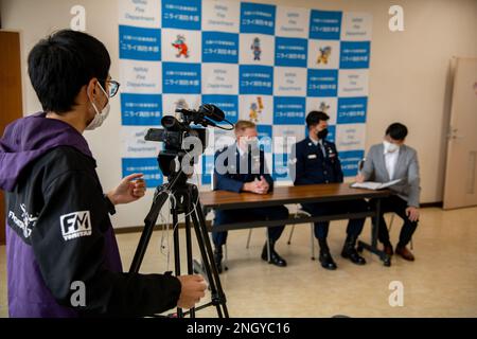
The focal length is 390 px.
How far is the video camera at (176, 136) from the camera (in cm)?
136.0
